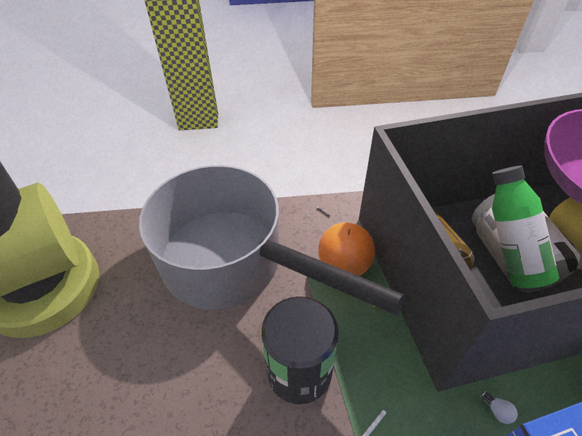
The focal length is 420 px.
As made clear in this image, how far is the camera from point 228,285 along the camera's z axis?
1.643 feet

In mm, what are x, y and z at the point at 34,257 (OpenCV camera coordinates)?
(-276, 43, 458)

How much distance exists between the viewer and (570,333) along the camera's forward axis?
0.42 meters

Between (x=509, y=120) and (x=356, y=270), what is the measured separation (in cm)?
27.4

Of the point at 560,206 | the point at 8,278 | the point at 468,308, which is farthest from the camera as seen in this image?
the point at 560,206

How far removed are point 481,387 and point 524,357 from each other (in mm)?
59

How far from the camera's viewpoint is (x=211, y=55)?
2.16 meters

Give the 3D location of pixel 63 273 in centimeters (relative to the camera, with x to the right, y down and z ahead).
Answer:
(-28.6, 7.0, 53.4)

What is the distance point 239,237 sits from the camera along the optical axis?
610 mm

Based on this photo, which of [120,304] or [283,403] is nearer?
[283,403]

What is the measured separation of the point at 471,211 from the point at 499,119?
15.4cm

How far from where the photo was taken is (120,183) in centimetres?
156.5

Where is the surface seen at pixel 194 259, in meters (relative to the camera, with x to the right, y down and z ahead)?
(-0.133, 0.057, 0.587)

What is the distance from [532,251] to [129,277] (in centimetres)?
49.1

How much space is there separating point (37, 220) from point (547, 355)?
571mm

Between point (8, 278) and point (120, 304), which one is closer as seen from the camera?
point (8, 278)

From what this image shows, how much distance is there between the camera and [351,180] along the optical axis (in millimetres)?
1560

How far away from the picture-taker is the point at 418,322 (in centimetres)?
48.5

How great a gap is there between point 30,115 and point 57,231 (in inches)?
66.34

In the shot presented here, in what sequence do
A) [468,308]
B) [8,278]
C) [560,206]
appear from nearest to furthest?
[468,308] < [8,278] < [560,206]

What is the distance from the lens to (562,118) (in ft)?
1.66

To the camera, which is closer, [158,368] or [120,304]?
[158,368]

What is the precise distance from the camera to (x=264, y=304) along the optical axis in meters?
0.55
